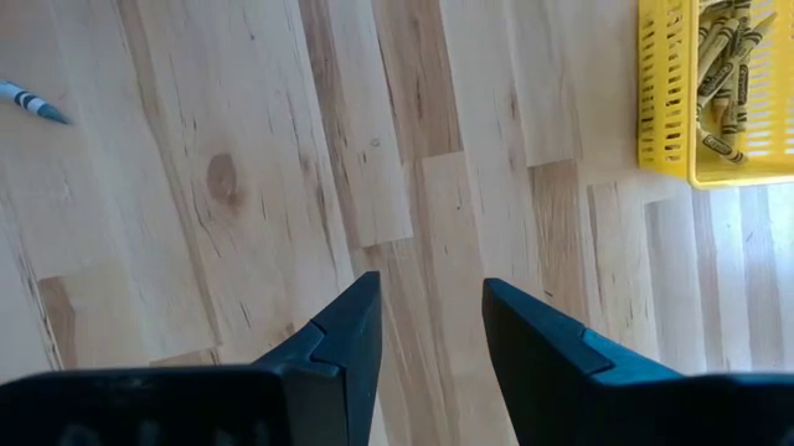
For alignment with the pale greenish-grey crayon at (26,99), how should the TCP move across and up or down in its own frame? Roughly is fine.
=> left by 0.21 metres and up by 0.04 metres
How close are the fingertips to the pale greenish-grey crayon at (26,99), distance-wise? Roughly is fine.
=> 0.25 metres
